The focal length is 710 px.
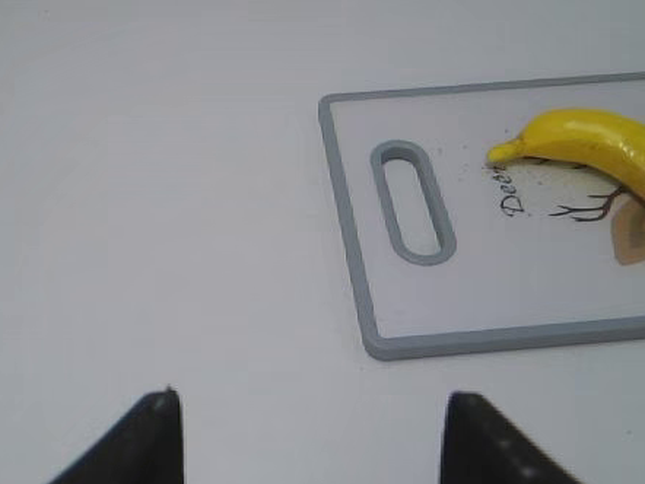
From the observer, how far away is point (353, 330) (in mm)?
406

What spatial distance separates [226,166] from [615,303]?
0.849 feet

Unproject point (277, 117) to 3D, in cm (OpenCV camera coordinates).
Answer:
(-3.3, -9.1, 52.5)

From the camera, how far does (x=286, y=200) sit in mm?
470

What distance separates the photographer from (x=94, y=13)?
608 mm

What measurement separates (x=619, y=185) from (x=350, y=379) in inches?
9.02

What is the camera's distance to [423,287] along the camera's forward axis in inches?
16.54

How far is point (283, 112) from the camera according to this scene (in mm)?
529

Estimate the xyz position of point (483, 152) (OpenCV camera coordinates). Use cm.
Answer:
(11.1, -6.2, 49.8)

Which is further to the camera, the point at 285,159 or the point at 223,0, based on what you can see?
the point at 223,0

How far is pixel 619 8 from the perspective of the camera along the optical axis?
2.034 feet

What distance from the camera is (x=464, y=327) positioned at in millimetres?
402

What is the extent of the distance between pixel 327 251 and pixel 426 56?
0.217 metres

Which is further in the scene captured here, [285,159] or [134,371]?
[285,159]

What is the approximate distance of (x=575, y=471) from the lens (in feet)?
1.165

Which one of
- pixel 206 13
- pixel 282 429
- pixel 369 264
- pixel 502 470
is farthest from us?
pixel 206 13

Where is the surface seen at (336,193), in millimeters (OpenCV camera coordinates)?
(9, -32, 470)

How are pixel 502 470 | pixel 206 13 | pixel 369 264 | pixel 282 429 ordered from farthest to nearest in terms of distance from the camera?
pixel 206 13, pixel 369 264, pixel 282 429, pixel 502 470

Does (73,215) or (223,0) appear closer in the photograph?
(73,215)

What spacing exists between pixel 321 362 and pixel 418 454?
0.232 feet

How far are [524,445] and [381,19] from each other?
1.811ft

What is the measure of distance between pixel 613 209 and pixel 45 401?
0.358 meters

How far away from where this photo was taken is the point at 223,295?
1.376ft
